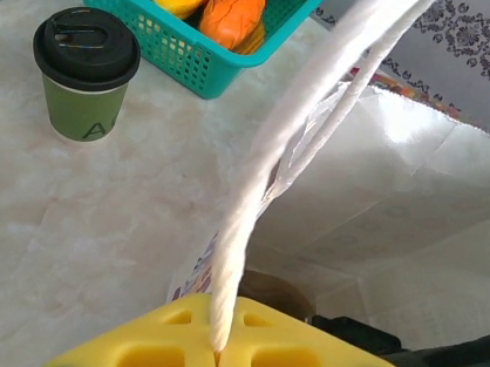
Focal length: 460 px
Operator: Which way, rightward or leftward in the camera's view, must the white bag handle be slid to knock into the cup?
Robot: Leftward
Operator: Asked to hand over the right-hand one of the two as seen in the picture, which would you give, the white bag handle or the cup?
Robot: The white bag handle
